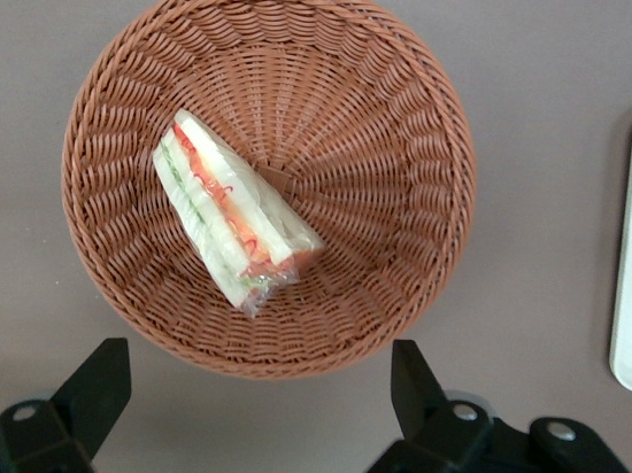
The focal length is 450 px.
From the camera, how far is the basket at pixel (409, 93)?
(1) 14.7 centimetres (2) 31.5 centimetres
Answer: 2
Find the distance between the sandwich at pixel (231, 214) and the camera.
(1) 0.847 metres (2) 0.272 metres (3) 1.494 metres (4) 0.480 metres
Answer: 2
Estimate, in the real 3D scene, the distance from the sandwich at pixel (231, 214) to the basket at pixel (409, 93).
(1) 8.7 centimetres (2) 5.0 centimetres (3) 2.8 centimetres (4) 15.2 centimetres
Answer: 4
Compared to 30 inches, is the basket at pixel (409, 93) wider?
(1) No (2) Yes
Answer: 1
